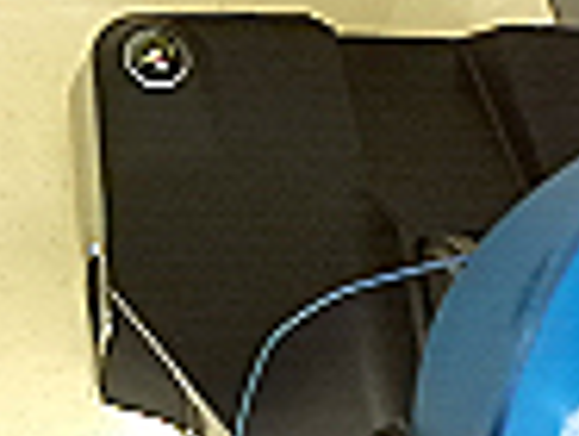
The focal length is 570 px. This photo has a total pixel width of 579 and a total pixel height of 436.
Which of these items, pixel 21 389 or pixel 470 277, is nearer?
pixel 470 277

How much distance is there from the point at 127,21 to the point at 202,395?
12.36 inches

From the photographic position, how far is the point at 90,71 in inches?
18.50

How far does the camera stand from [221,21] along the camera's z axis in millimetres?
507

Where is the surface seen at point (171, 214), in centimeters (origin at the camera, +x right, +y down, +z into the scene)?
(-9.0, -0.3, 44.0)

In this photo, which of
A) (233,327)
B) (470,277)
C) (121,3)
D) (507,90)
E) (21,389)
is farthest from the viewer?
(121,3)

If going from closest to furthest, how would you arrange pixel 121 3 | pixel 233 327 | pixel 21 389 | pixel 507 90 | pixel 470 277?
pixel 470 277, pixel 233 327, pixel 507 90, pixel 21 389, pixel 121 3

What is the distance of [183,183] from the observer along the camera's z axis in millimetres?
451

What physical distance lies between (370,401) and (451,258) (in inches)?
4.80

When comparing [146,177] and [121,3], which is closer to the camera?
[146,177]

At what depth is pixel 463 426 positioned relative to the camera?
0.111 metres

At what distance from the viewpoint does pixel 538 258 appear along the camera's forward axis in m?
0.111

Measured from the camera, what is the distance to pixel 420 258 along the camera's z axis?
421 mm

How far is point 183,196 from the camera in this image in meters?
0.448

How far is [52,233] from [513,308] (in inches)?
27.29

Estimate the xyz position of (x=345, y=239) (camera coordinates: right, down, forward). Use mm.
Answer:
(46, 17, 455)

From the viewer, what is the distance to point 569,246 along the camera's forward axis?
0.105m

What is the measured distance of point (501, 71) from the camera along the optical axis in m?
0.594

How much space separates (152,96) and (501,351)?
40.9cm

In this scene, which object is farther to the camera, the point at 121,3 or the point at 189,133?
the point at 121,3

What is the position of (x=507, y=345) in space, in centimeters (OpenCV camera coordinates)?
(4.3, 2.5, 10.9)

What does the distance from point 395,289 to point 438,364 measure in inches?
11.95

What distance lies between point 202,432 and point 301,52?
1.101 feet
